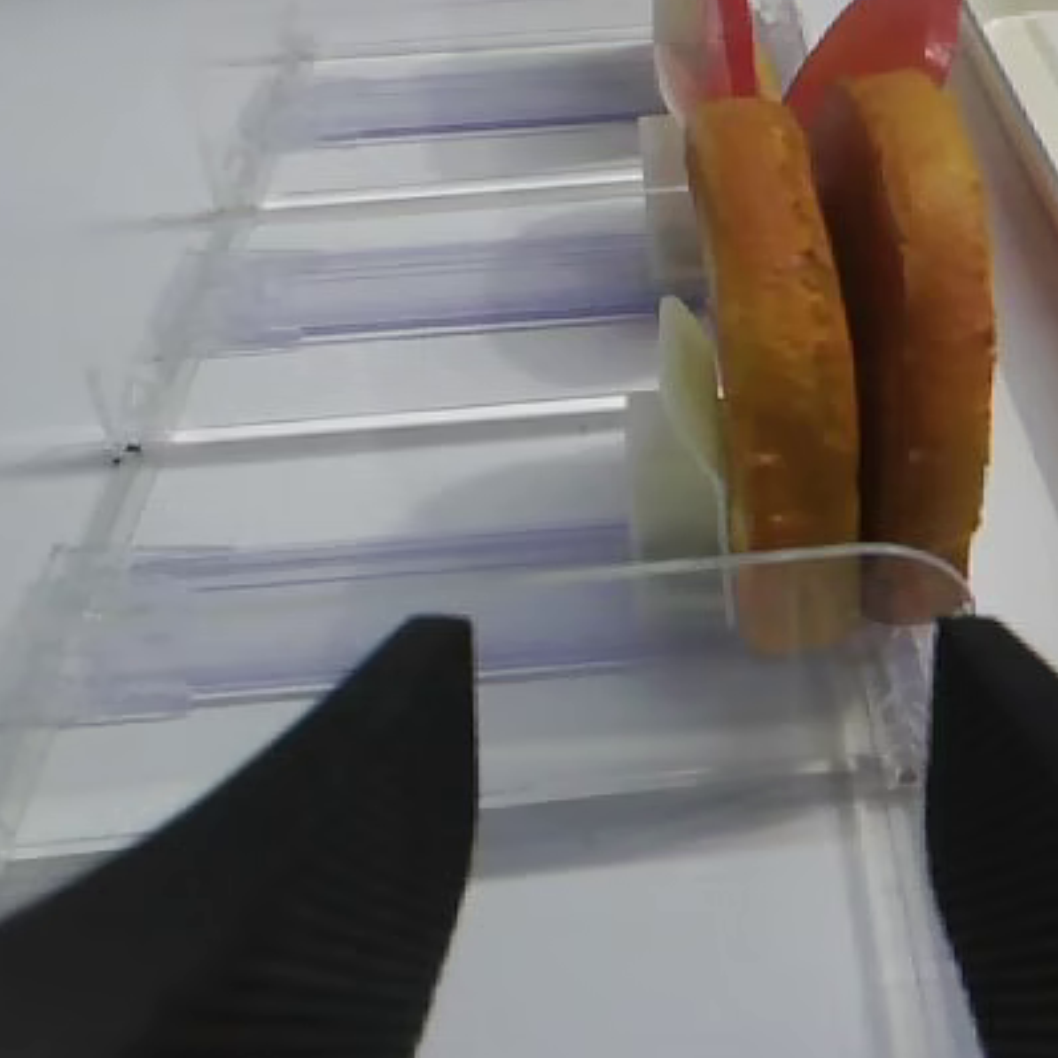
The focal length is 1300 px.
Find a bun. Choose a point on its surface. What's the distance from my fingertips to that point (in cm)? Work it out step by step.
Where the fingertips would meet: pixel (710, 706), depth ~ 12.1 cm
Bun: pixel (894, 160), depth ~ 20.4 cm
Forward = object depth - fingertip depth = 20.4 - 12.1 = 8.3 cm
Right of the fingertips ~ 2.9 cm
Down from the fingertips ~ -6.6 cm
Distance = sqrt(forward**2 + right**2 + down**2) = sqrt(8.3**2 + 2.9**2 + (-6.6)**2) = 11.0 cm
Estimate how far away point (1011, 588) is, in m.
0.266
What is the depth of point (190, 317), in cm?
35.9
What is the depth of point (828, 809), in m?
0.230
